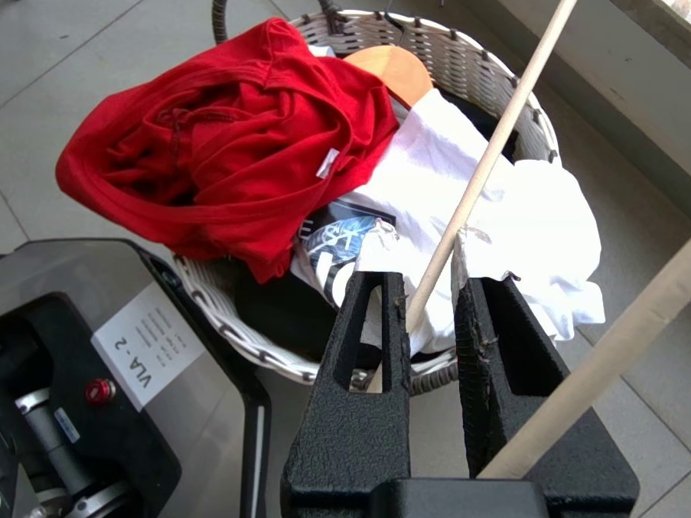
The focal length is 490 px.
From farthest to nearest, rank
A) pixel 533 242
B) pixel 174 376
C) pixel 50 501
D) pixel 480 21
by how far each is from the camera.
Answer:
pixel 480 21
pixel 174 376
pixel 50 501
pixel 533 242

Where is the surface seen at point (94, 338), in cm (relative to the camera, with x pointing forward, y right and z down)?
(55.9, -26.7, 8.5)

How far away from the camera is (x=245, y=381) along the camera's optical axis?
1.708 feet

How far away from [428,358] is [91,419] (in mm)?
379

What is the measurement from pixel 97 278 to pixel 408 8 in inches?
25.68

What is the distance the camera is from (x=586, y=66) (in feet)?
2.23

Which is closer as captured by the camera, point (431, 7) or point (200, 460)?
point (200, 460)

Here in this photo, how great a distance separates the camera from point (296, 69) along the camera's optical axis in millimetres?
354

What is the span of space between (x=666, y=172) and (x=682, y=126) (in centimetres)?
10.0

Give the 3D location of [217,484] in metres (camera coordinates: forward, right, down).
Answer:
(0.496, -0.123, 0.219)

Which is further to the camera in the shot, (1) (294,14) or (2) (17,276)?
(1) (294,14)

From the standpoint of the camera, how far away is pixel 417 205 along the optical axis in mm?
372

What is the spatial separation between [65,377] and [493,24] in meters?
0.77

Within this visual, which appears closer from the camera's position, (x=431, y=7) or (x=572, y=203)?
(x=572, y=203)

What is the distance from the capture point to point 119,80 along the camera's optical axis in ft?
3.12

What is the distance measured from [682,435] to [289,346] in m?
0.56

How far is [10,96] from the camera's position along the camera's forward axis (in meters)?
0.99

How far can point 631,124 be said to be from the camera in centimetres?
67.3

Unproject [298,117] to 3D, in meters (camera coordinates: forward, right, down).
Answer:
(0.342, -0.031, -0.095)

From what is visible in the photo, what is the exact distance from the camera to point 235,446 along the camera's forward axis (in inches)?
19.65

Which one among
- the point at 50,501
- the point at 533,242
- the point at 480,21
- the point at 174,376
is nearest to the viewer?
the point at 533,242

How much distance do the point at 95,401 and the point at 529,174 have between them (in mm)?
484

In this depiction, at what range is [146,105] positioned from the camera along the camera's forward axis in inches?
14.68
